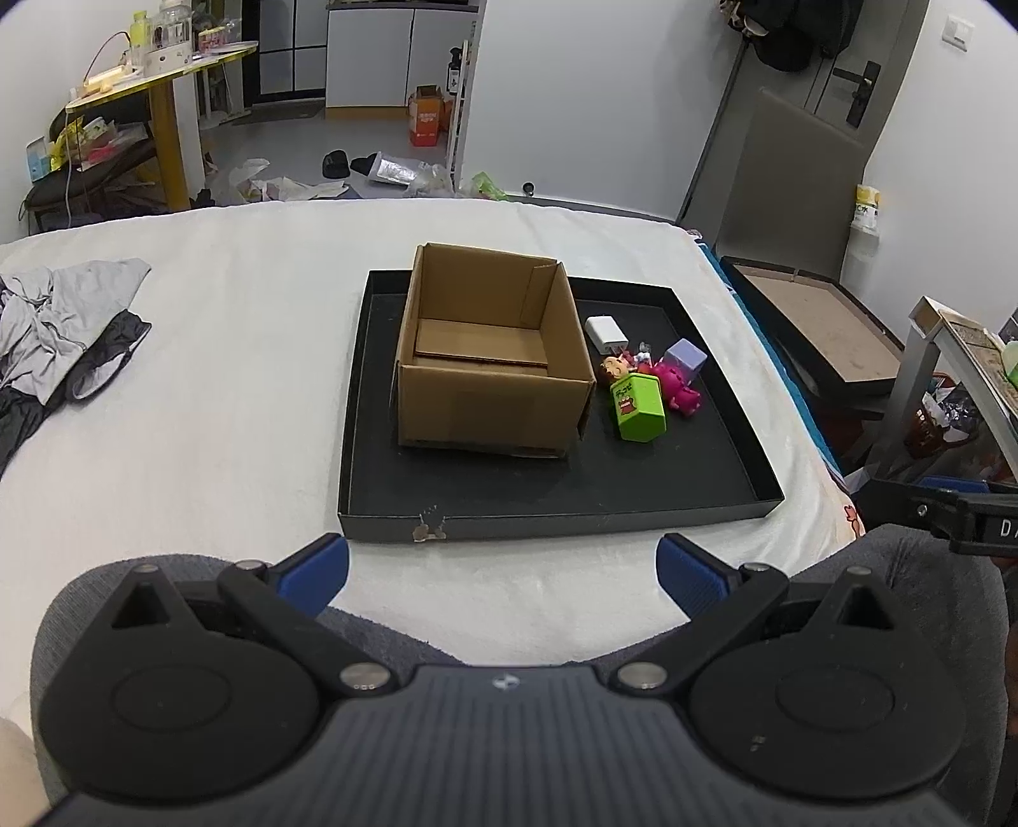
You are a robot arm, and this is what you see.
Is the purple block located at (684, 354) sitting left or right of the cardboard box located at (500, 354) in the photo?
Right

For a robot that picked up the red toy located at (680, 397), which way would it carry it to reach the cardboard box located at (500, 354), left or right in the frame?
Left

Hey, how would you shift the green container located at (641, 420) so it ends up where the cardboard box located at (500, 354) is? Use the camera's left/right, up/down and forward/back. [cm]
Left by 13.4 centimetres, up by 7.0 centimetres, forward by 6.2 centimetres

